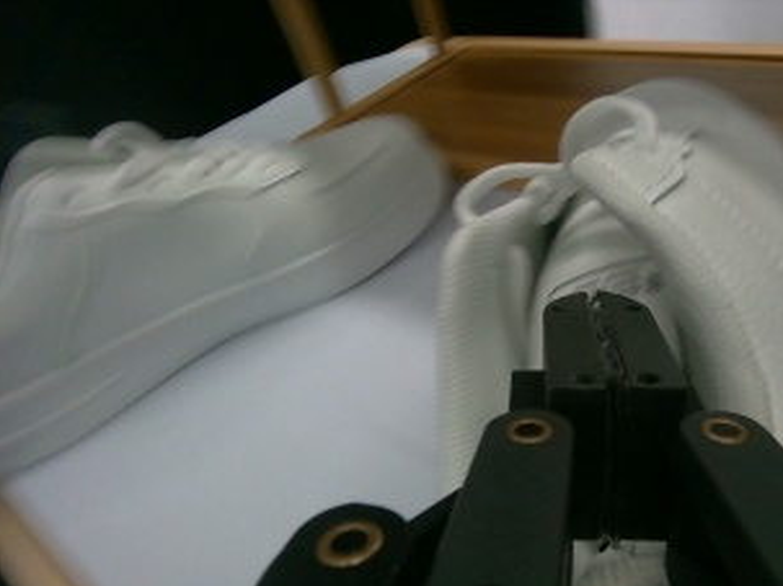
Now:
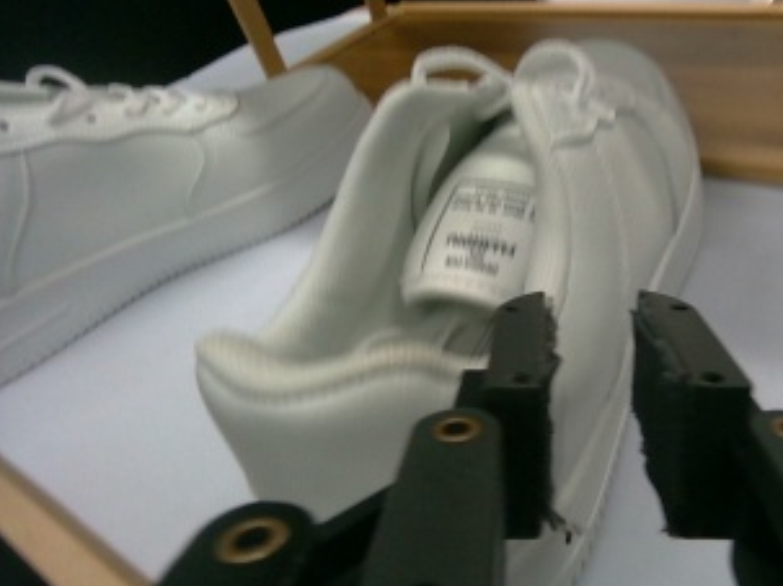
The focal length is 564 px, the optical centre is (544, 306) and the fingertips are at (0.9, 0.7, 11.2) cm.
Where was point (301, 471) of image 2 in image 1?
out of view
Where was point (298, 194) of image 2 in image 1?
[361, 254]
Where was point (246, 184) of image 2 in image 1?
[309, 245]
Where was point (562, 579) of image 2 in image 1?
out of view
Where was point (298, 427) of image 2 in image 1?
out of view
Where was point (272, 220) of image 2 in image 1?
[333, 281]
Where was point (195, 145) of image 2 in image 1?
[258, 206]
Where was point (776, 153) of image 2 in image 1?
out of view
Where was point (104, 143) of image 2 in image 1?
[169, 208]
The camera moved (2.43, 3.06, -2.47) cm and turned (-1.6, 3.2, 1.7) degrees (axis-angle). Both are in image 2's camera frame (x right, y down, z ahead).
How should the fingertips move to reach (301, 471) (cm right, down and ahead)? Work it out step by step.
Same point in image 1: out of view, so can't triangulate
Depth by eye: about 10.9 cm
Right of the camera = (x - centre x) * depth / focal length = (301 - 544) * 10.9 / 564 = -4.7 cm
Down from the camera = (y - centre y) * depth / focal length = (471 - 306) * 10.9 / 564 = 3.2 cm
Offset = (right, down, depth) - fingertips = (-4.7, 3.2, 10.9) - (0.9, 0.7, 11.2) = (-5.6, 2.5, -0.3) cm
If I closed now, would that point be between the fingertips? no
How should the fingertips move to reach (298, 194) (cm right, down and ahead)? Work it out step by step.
Same point in image 1: (361, 254)
Lens distortion: small
Without the rotation = (361, 254) rotated by (1.6, -3.2, -1.7) degrees = (323, 243)
Disparity in y = 243 - 194 = 49 px
Pixels from centre = 243 - 306 = -63 px
Depth = (focal length * move down - pixels from centre * move ahead) / disparity = (564 * 3.06 - (-63) * (-2.47)) / 49 = (1725.84 - 155.61) / 49 = 1570.23 / 49 = 32.0 cm
Right of the camera = (x - centre x) * depth / focal length = (298 - 544) * 32.0 / 564 = -14.0 cm
Down from the camera = (y - centre y) * depth / focal length = (194 - 306) * 32.0 / 564 = -6.4 cm
Offset = (right, down, depth) - fingertips = (-14.0, -6.4, 32.0) - (0.9, 0.7, 11.2) = (-14.9, -7.1, 20.8) cm
If I closed now, would that point be between the fingertips? no
